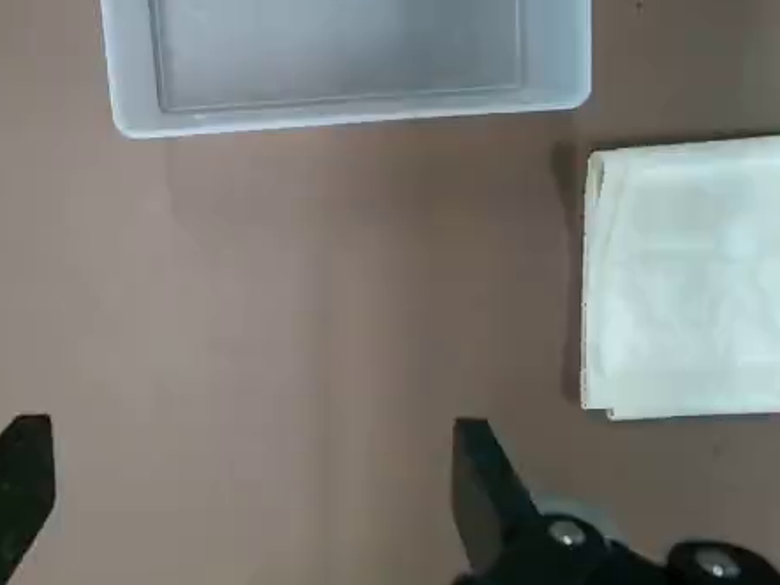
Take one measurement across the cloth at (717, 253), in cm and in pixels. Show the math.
Actual span: about 23.6 cm
Endpoints: (717, 143), (717, 413)
Apparent span = 413 - 143 = 270 px
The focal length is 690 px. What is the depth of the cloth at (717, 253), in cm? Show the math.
Depth = focal length * actual span / apparent span = 690 * 23.6 / 270 = 60.3 cm
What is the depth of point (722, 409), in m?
0.592
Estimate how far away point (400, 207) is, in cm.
57.2
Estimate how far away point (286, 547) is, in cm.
62.2
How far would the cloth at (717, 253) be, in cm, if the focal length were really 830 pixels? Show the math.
Depth = focal length * actual span / apparent span = 830 * 23.6 / 270 = 72.5 cm
